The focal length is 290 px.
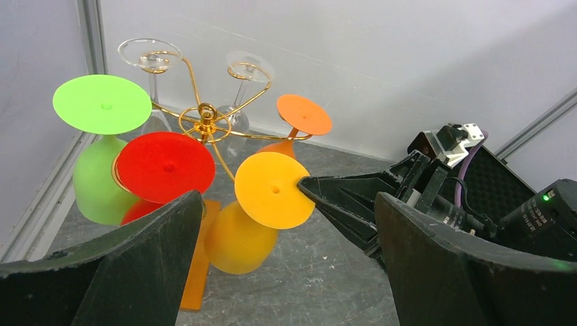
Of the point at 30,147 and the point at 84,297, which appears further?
the point at 30,147

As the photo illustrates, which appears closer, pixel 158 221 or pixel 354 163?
pixel 158 221

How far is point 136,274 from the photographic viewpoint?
8.6 cm

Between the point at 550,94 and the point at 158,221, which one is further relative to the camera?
the point at 550,94

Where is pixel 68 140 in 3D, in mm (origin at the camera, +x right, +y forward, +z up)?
(-478, 618, 49)

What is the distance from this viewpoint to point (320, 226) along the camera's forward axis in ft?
2.253

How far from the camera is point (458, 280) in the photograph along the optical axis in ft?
0.248

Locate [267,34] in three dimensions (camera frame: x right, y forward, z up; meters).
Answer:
(-0.057, 0.656, 0.290)

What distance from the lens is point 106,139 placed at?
301 mm

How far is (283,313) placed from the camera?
53.3cm

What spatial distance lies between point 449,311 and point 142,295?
90mm

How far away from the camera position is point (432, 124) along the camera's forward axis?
0.877 m

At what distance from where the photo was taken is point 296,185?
268mm

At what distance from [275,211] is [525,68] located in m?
0.842

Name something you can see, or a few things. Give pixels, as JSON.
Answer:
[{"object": "wine glass rack", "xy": [206, 123]}, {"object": "green glass", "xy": [102, 105]}, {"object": "red glass", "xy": [163, 166]}, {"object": "orange glass", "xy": [304, 113]}]

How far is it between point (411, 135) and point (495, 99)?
0.780 ft

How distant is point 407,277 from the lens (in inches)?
4.25

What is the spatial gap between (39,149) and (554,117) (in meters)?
1.257
